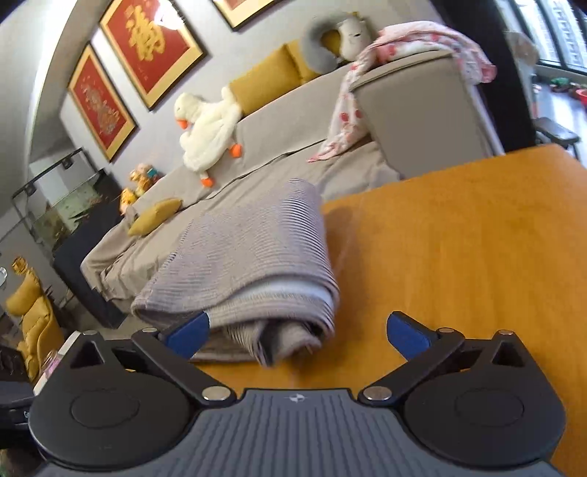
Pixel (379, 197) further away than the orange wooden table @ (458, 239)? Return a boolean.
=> True
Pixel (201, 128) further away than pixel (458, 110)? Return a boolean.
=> True
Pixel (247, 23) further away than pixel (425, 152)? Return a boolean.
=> True
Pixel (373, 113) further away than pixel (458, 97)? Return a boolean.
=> True
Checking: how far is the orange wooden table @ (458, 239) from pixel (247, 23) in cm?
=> About 156.4 centimetres
